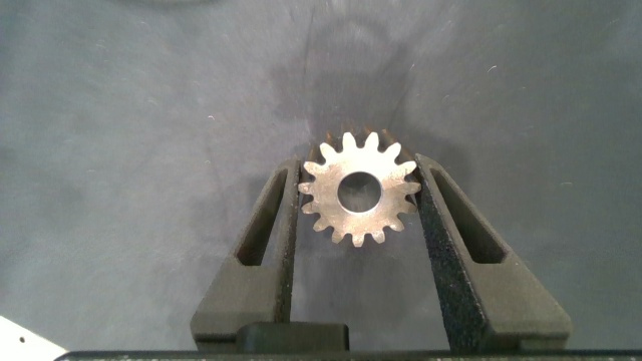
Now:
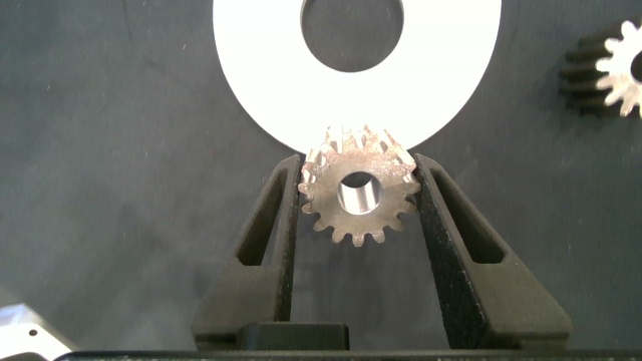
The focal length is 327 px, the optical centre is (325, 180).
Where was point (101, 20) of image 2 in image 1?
out of view
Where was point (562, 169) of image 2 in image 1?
out of view
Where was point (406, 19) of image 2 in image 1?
out of view
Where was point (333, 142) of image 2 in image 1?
moved
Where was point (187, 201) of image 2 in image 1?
[19, 98]
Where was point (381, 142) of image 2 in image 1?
moved
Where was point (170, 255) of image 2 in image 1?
[24, 174]
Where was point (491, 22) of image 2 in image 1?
out of view
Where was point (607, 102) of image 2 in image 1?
out of view
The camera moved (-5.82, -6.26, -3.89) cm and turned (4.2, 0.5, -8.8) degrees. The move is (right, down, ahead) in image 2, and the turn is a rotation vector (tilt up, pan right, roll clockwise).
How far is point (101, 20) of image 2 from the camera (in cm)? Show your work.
Same point in image 1: out of view, so can't triangulate
Depth ≈ 17.5 cm
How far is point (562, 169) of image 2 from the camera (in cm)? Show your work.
Same point in image 1: out of view, so can't triangulate
Depth ≈ 16.8 cm
